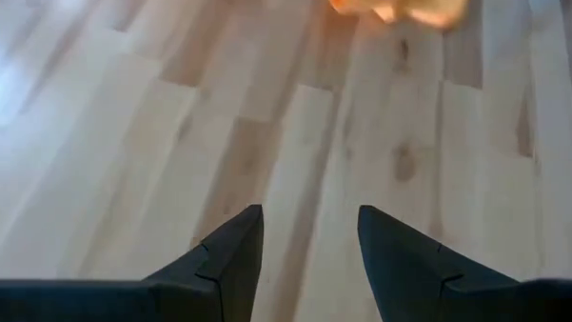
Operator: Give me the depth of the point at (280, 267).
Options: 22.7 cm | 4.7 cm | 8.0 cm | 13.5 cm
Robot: 22.7 cm
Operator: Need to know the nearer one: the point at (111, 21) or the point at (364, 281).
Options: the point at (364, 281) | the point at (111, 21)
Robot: the point at (364, 281)
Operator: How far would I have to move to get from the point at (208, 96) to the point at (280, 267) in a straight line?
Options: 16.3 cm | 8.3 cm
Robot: 16.3 cm
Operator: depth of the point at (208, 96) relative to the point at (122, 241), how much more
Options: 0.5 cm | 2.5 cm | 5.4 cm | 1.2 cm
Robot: 5.4 cm
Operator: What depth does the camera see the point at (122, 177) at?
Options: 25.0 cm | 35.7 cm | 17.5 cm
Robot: 25.0 cm
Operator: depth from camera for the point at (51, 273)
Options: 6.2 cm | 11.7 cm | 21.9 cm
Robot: 21.9 cm
